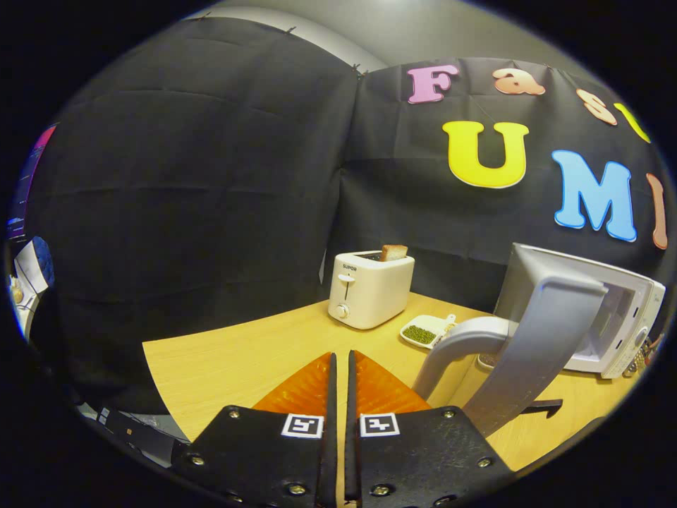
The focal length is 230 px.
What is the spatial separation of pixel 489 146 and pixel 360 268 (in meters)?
0.658

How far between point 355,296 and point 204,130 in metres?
0.694

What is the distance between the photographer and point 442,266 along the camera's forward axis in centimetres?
71.6

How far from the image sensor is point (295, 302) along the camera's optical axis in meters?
0.911

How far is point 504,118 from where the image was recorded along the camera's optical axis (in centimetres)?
50.9

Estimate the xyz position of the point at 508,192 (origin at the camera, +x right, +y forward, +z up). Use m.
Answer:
(0.519, 0.548, 0.226)

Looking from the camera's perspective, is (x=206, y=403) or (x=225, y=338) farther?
(x=225, y=338)

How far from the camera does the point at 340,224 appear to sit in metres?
0.995

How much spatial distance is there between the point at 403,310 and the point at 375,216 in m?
0.451

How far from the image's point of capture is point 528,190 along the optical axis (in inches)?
19.62

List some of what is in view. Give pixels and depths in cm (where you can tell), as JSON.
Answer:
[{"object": "white toaster", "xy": [371, 290], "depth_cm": 43.4}, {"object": "food", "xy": [427, 329], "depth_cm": 44.2}, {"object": "table", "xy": [226, 360], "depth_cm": 29.7}, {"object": "microwave", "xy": [621, 317]}, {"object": "curved grey handle", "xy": [460, 346]}]

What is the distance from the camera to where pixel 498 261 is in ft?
1.926

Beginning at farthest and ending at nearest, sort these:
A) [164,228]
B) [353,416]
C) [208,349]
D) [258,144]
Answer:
[258,144], [164,228], [208,349], [353,416]

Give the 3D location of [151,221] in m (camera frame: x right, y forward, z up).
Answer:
(-0.526, 0.485, 0.113)

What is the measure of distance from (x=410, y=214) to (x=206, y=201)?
67.7 centimetres

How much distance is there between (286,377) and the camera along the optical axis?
278mm

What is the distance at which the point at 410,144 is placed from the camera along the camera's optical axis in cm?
76.9

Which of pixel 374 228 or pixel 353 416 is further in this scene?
pixel 374 228
